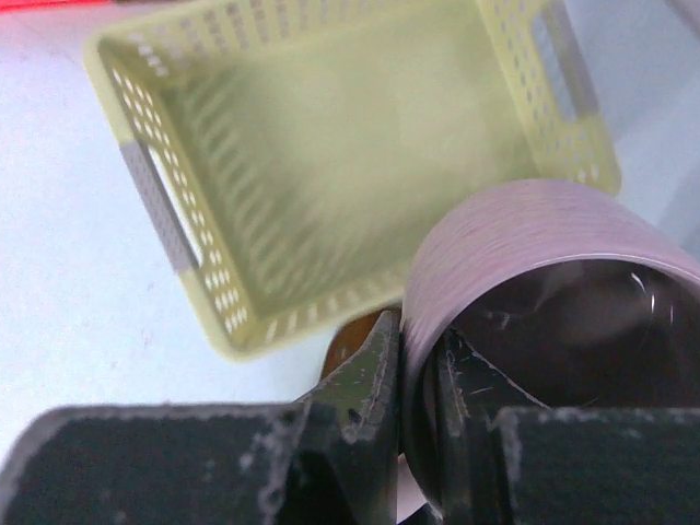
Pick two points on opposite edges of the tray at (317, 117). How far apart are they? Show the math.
Actual size ≈ 29.5 cm
Edge pixels: (145, 205), (574, 39)
Size in the image = √((574 − 145)² + (205 − 39)²) = 460 px
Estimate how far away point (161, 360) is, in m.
0.350
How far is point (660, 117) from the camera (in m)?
0.436
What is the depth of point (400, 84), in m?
0.382
